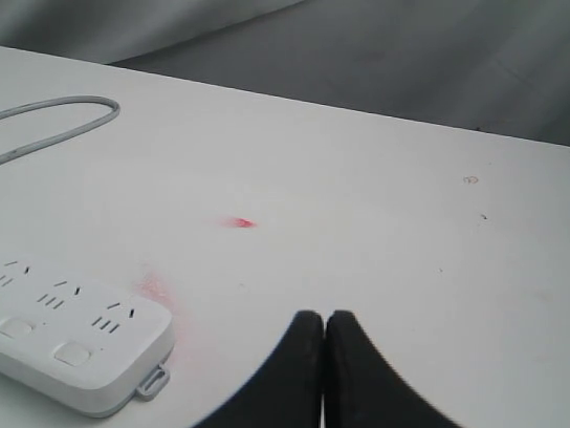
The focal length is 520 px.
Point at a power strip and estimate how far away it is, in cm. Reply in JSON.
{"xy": [89, 343], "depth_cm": 27.5}
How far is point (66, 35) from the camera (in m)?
0.972
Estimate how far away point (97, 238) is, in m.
0.399
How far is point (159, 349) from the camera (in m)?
0.286
